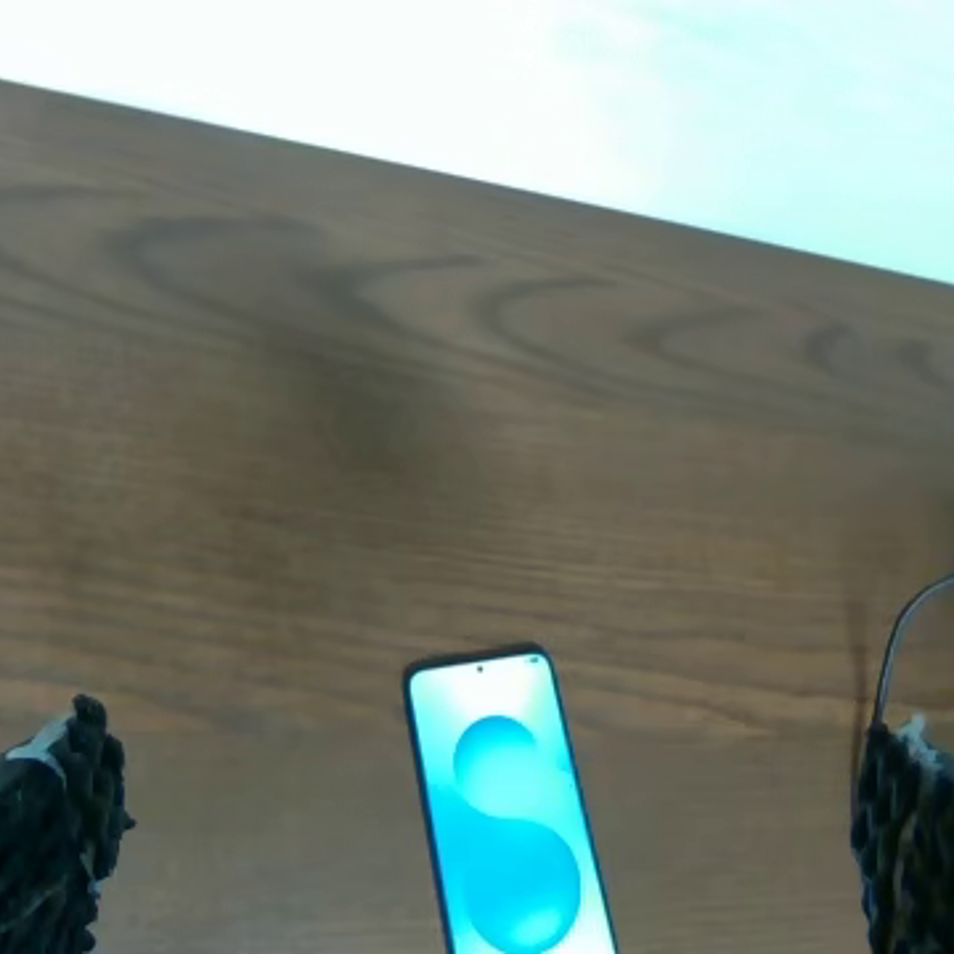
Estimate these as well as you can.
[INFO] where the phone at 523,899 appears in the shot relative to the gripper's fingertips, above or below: below
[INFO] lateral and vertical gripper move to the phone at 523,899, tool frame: right: 1.2 cm, down: 26.2 cm
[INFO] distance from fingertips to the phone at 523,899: 32.3 cm
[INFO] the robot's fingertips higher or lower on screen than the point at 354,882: higher
